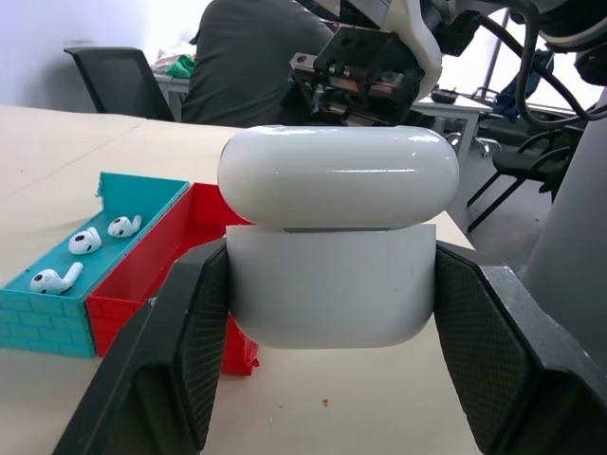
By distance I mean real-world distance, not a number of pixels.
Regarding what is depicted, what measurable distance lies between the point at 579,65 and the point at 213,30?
0.90 metres

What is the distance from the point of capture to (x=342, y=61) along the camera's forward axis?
201 mm

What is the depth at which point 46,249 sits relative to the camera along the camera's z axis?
29.3 cm

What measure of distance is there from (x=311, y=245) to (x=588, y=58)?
306 mm

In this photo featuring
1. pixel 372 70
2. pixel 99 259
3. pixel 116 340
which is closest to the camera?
pixel 116 340

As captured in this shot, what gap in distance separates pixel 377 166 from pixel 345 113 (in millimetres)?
153

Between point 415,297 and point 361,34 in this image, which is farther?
point 361,34

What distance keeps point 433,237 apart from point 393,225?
0.02 m

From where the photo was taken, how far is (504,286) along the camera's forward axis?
6.9 cm

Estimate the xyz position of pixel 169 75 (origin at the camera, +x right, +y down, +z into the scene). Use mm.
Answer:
(-465, -552, 1342)

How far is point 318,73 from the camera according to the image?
0.21 m

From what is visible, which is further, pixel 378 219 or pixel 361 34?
pixel 361 34

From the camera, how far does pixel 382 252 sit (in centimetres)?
8.5

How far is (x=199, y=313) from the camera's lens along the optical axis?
0.07m

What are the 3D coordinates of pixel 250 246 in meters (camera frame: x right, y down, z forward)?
(-0.011, 0.004, 0.087)

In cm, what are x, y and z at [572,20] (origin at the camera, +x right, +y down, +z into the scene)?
(18.1, -13.7, 24.2)

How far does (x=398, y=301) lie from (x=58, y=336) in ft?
0.62

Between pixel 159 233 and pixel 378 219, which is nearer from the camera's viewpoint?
pixel 378 219

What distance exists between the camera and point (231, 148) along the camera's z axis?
81 millimetres

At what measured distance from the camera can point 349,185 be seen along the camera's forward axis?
7.7 centimetres

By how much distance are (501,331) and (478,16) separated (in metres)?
0.23

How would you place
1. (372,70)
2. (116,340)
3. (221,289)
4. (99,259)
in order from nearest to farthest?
(116,340), (221,289), (372,70), (99,259)

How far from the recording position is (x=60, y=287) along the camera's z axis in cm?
22.6
